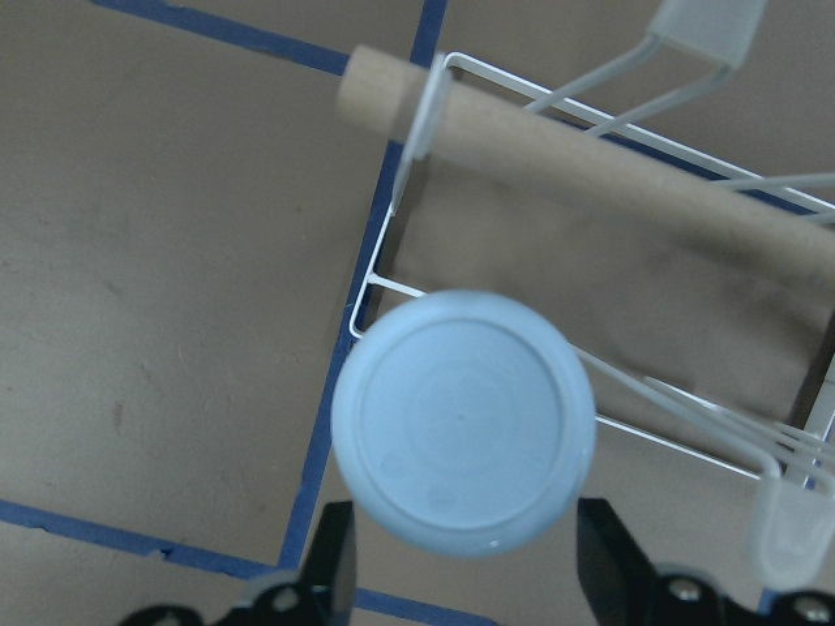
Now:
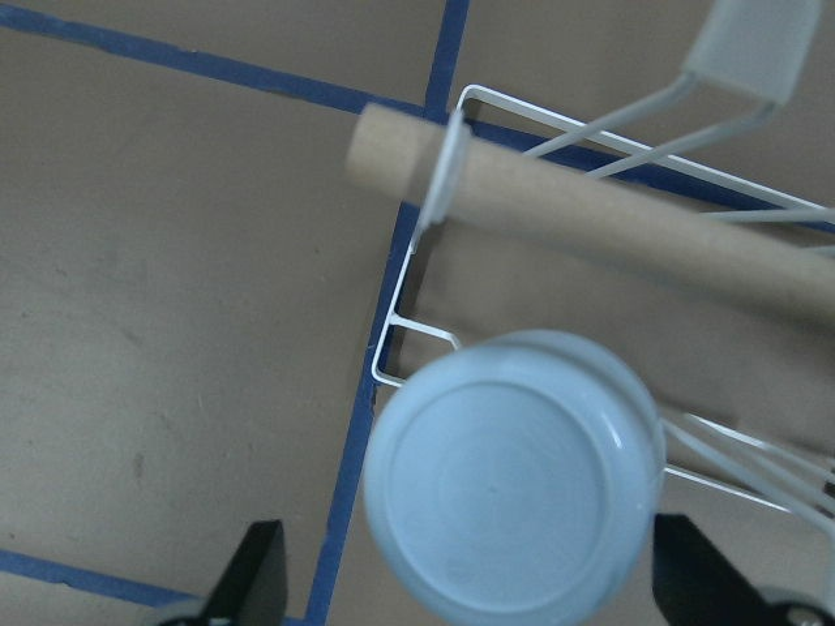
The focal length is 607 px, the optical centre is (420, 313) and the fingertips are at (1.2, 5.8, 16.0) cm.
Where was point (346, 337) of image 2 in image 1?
[325, 295]
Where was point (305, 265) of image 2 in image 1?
[287, 223]
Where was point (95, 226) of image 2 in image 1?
[79, 177]
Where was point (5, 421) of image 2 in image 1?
out of view
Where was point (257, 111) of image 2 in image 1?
[244, 70]
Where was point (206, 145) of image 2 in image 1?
[192, 101]
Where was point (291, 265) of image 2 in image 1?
[273, 223]
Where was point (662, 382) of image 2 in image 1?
[624, 347]
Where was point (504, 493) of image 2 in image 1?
[471, 420]
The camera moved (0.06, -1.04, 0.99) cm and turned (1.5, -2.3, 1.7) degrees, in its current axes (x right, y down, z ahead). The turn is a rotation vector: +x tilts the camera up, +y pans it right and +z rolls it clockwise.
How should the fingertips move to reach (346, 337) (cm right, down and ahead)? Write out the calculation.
Match in image 1: (325, 295)
Lens distortion: small
Corrected for the turn = (325, 295) rotated by (-1.5, 2.3, -1.7) degrees = (350, 313)
Shift in y = 313 − 337 = -24 px
Pixels from centre = 313 − 313 = 0 px
Depth = (focal length × move down − pixels from centre × move ahead) / shift = (607 × (-1.04) − 0 × 0.99) / (-24) = (-631.28 − 0) / (-24) = -631.28 / (-24) = 26.3 cm
Right of the camera = (x − centre x) × depth / focal length = (346 − 420) × 26.3 / 607 = -3.2 cm
Down from the camera = (y − centre y) × depth / focal length = (337 − 313) × 26.3 / 607 = 1.0 cm
From the fingertips = (right, down, depth) − fingertips = (-3.2, 1.0, 26.3) − (1.2, 5.8, 16.0) = (-4.4, -4.8, 10.3) cm
Between the fingers? no
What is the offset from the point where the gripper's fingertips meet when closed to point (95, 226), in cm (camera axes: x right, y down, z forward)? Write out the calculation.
Match in image 1: (79, 177)
Lens distortion: small
Corrected for the turn = (79, 177) rotated by (-1.5, 2.3, -1.7) degrees = (109, 206)
Shift in y = 206 − 226 = -20 px
Pixels from centre = 206 − 313 = -107 px
Depth = (focal length × move down − pixels from centre × move ahead) / shift = (607 × (-1.04) − (-107) × 0.99) / (-20) = (-631.28 − (-105.93)) / (-20) = -525.35 / (-20) = 26.3 cm
Right of the camera = (x − centre x) × depth / focal length = (95 − 420) × 26.3 / 607 = -14.1 cm
Down from the camera = (y − centre y) × depth / focal length = (226 − 313) × 26.3 / 607 = -3.8 cm
From the fingertips = (right, down, depth) − fingertips = (-14.1, -3.8, 26.3) − (1.2, 5.8, 16.0) = (-15.3, -9.6, 10.3) cm
Between the fingers? no
